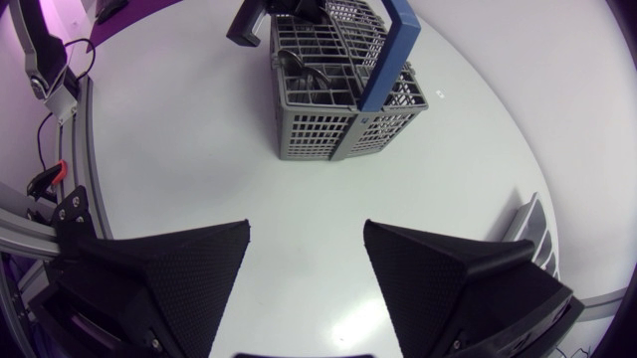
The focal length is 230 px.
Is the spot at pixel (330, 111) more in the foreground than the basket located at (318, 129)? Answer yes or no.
yes
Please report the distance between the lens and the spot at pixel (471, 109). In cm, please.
40.0 cm
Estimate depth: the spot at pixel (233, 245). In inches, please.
3.7 in
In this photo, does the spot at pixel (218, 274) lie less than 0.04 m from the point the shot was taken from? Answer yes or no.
no
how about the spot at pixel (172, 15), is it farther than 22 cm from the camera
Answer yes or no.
yes
